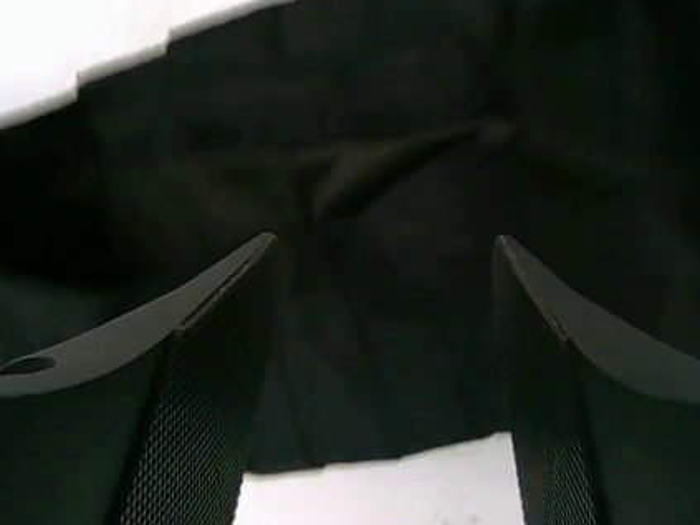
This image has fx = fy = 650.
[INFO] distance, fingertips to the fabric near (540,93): 156 mm
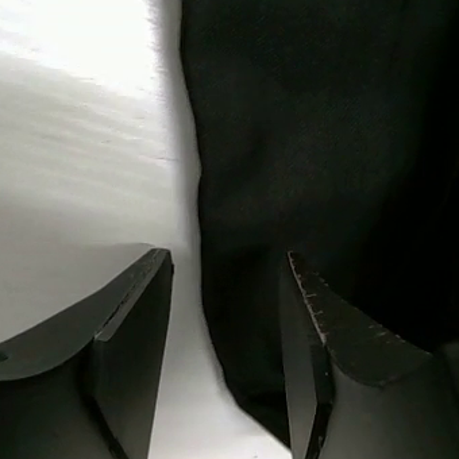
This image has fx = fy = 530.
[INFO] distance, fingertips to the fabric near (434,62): 90 mm
